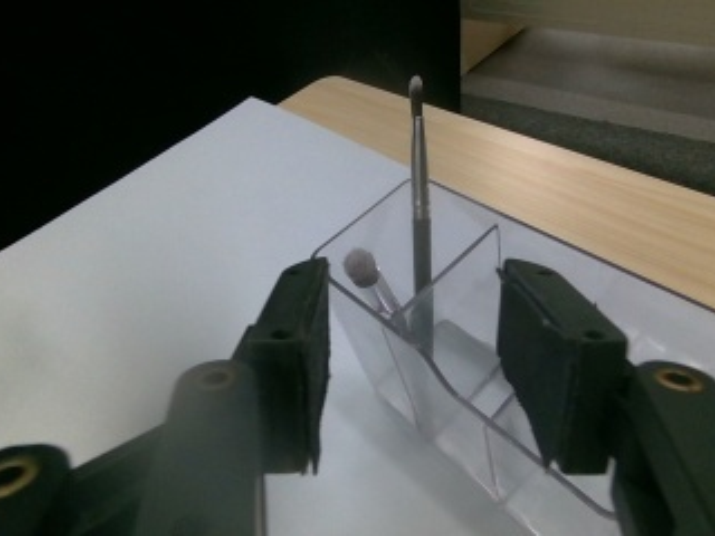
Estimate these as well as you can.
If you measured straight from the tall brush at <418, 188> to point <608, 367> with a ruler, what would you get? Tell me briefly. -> About 13.2 cm, straight-line.
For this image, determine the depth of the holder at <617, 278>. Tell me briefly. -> It's 14.5 cm away.
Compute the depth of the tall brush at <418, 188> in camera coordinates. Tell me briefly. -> 19.4 cm.
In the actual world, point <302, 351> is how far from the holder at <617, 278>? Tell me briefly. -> About 11.4 cm, straight-line.
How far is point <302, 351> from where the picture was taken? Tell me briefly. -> Approximately 7.2 cm.
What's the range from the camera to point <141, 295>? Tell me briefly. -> It's roughly 35.3 cm from the lens.
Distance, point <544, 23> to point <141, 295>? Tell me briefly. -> I'd say 140.2 cm.
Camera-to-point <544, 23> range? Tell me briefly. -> I'd say 134.8 cm.
